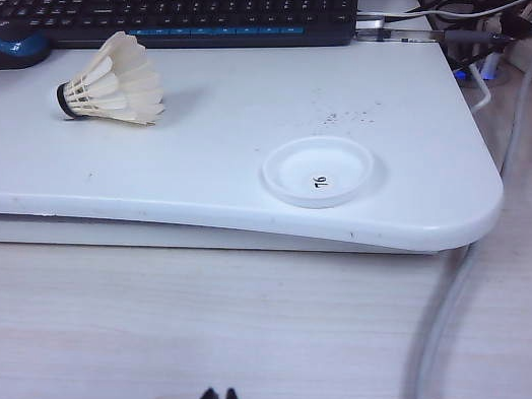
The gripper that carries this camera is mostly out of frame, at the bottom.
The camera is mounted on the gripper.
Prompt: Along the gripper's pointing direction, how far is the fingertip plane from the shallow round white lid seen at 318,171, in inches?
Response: Approximately 8 inches.

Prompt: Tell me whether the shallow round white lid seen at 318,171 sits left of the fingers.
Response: Nope.

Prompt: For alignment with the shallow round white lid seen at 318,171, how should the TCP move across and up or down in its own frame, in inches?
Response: 1 inch to the right / 2 inches down.

